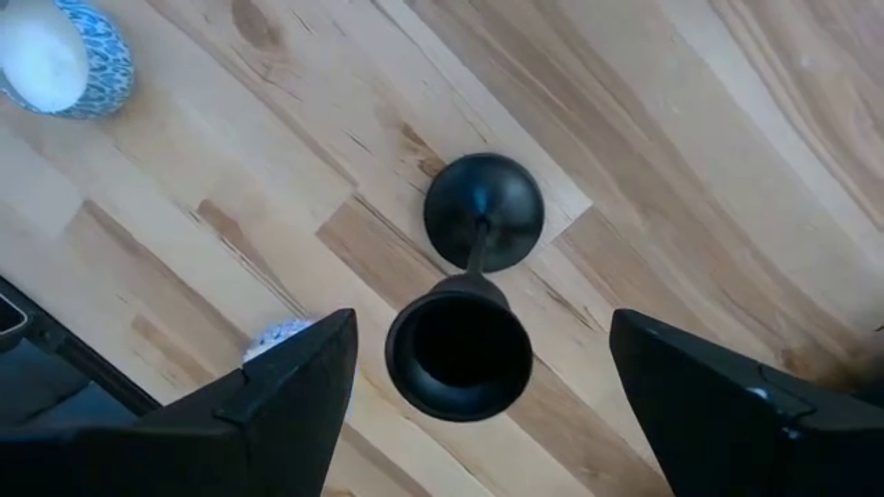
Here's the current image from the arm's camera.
Q: Find the left/right offset of the blue-patterned tealight seen at (x=65, y=57) relative to the tips of the gripper. Measure in inches. Positive means right.
A: -8.3
Q: Could you tell me the side and height adjustment to line the gripper up with the candle stick holder seen at (x=459, y=344), in inches? Count right and down as positive.
A: -0.3, 0.1
Q: Which way, up or down in its own camera frame, should the end effector shift to point directly at the blue-patterned tealight seen at (x=65, y=57)?
A: up
Q: Along the approach vector, what's the offset from the TCP to the blue-patterned tealight seen at (x=65, y=57), in inches?
A: 6.0
Q: Estimate the distance between the camera and the candle stick holder seen at (x=459, y=344). Measure in inches.
A: 4.2
